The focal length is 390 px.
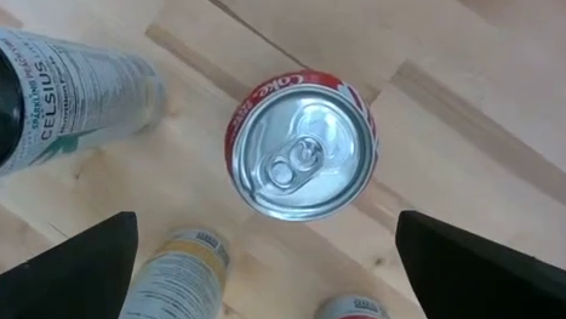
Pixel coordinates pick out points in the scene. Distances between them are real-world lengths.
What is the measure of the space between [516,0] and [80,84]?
10.13 inches

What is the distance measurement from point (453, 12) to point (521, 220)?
0.14m

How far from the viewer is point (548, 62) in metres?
0.27

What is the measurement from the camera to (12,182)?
0.29m

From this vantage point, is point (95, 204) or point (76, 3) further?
point (95, 204)

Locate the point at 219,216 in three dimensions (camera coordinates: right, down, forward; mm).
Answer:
(-47, 42, 288)

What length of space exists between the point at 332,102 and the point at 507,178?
0.18 m

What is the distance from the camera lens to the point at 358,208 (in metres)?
0.28

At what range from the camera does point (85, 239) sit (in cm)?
8.1

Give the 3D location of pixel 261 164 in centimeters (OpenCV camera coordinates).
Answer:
(-0.9, 0.2, 15.3)

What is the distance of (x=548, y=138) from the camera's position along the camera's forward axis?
27.3cm

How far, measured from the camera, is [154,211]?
0.949ft

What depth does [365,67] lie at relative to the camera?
0.27 m

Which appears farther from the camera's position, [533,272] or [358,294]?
[358,294]

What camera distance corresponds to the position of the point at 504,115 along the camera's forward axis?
271 millimetres

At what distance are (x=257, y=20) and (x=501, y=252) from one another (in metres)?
0.22

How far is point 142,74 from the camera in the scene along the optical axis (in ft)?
0.74

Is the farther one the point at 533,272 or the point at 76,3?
the point at 76,3

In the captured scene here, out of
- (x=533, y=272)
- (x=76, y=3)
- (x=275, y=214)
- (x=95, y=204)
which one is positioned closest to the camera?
(x=533, y=272)

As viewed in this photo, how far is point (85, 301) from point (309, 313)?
25.1cm

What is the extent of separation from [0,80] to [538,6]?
11.52 inches

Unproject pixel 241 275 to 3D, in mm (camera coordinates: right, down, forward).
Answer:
(-32, 88, 296)

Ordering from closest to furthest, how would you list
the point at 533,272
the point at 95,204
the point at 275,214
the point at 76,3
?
the point at 533,272
the point at 275,214
the point at 76,3
the point at 95,204
